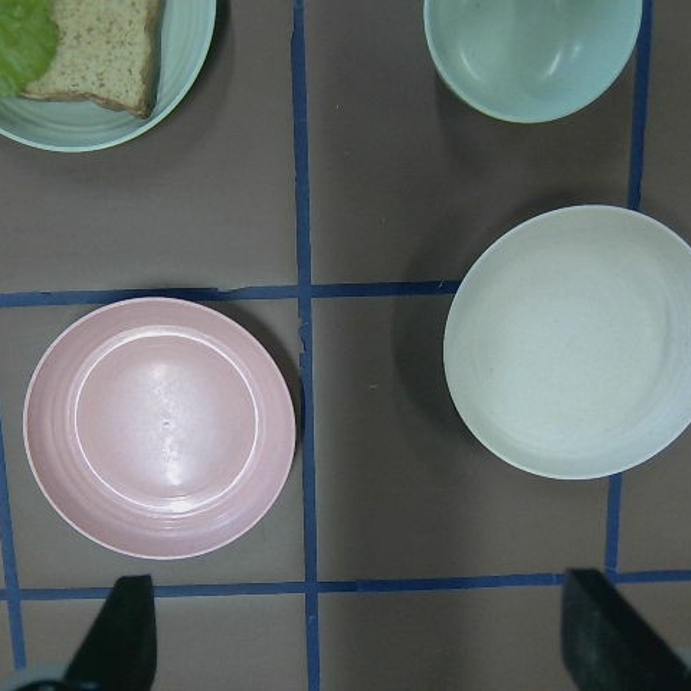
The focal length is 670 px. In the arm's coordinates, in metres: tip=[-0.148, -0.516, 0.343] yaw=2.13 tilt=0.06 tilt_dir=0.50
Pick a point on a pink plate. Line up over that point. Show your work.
Pink plate: at (159, 413)
Spot straight below the gripper: (320, 345)
Gap right in the picture ≈ -0.125 m
Gap up in the picture ≈ -0.053 m
Picture right, in the arm's axes = (cos(yaw), sin(yaw)) = (cos(2.13), sin(2.13)) = (-0.531, 0.848)
Picture up, in the arm's axes = (-sin(yaw), cos(yaw)) = (-0.848, -0.531)
Move = gap right × picture right + gap up × picture up = -0.125 × (-0.531, 0.848) + (-0.053) × (-0.848, -0.531) = (0.111, -0.078) m
Target = tip + move = (-0.148, -0.516) + (0.111, -0.078) = (-0.037, -0.594) m
Length of the move = √(0.111² + (-0.078)²) = 0.136 m
Lined up before moving (within 0.02 m)? 0.136 ≥ 0.02, so no
